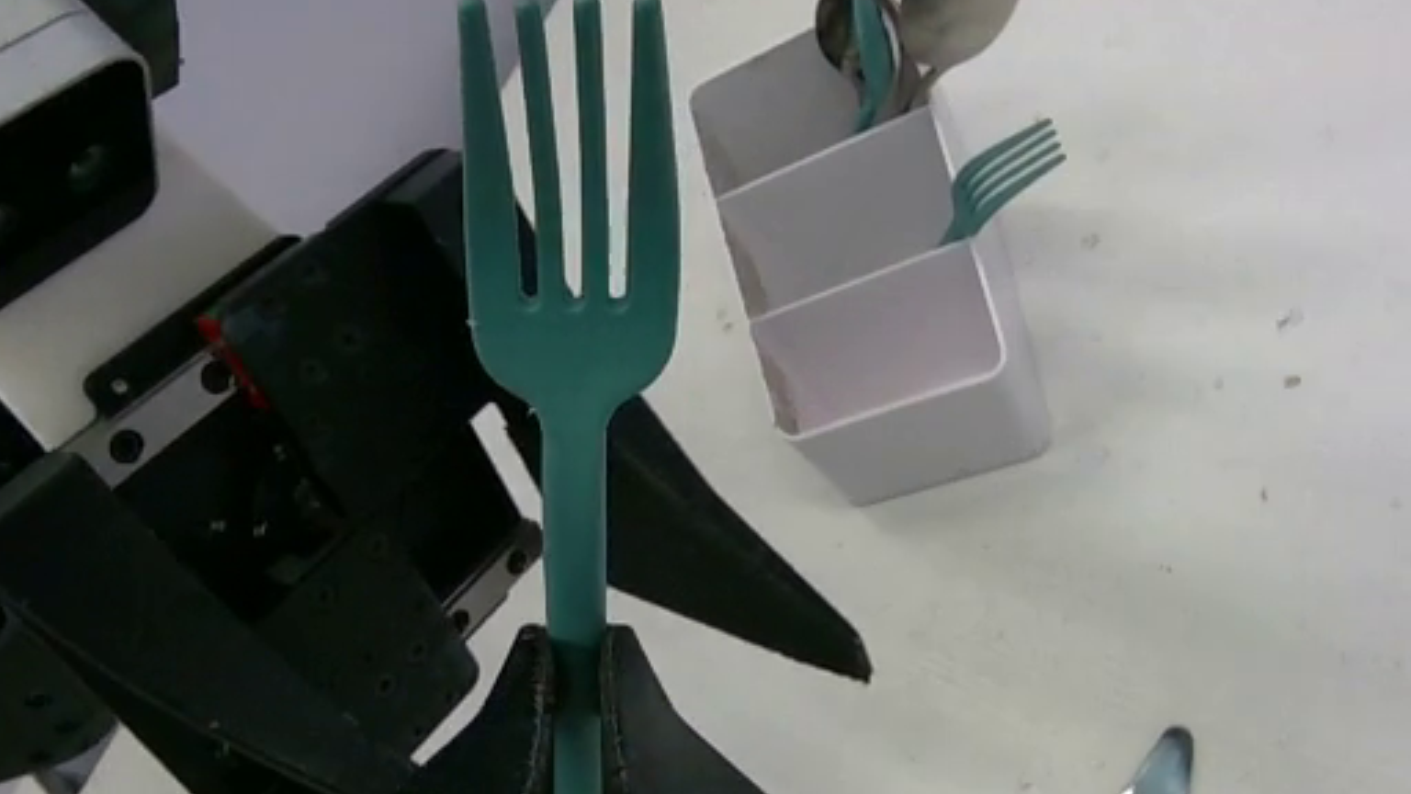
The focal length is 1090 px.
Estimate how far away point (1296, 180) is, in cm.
43.7
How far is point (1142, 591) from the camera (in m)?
0.405
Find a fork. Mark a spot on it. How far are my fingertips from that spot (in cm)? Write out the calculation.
Where the fingertips would meet: pixel (585, 621), depth ≈ 14.9 cm
Fork: pixel (1029, 155), depth ≈ 36.8 cm
Ahead = object depth - fingertip depth = 36.8 - 14.9 = 21.9 cm
Right of the fingertips ≈ 14.9 cm
Down from the fingertips ≈ -13.2 cm
Total distance = sqrt(ahead^2 + right^2 + down^2) = sqrt(21.9^2 + 14.9^2 + (-13.2)^2) = 29.6 cm
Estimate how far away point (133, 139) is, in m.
0.166
